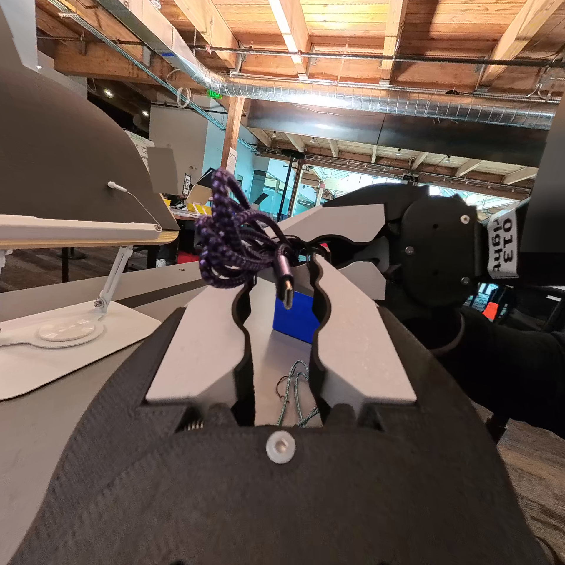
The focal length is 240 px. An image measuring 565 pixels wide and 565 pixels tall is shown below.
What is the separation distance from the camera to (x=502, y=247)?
0.13m

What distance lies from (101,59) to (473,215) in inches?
294.25

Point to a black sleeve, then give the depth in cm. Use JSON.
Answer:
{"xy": [504, 367], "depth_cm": 24.1}

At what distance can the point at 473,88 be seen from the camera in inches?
126.91

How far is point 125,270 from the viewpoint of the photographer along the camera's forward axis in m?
1.71

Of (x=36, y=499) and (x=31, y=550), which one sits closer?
(x=31, y=550)

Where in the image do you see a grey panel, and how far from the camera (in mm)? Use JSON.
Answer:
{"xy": [61, 153], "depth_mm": 322}

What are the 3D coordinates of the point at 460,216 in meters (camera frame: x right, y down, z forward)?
(0.115, -0.043, 0.154)

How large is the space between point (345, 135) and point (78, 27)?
5.01m

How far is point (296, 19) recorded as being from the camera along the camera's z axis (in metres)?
2.95

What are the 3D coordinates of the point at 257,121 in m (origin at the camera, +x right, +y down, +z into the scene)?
(-0.466, -3.010, 4.444)

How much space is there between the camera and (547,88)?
2908 millimetres

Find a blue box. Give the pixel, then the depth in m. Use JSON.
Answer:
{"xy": [293, 321], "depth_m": 0.494}

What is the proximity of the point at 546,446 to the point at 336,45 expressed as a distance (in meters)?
4.94

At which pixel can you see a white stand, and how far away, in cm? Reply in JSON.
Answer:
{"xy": [76, 333], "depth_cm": 34.7}

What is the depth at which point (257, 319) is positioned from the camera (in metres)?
0.55

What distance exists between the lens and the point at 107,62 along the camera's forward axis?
15.686 ft

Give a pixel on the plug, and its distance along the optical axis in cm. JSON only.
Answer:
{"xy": [285, 284], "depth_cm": 8.2}

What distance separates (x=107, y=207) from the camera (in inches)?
13.37

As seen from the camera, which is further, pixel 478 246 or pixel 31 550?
pixel 478 246

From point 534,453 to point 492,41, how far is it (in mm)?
4256

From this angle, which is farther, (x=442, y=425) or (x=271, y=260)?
(x=271, y=260)
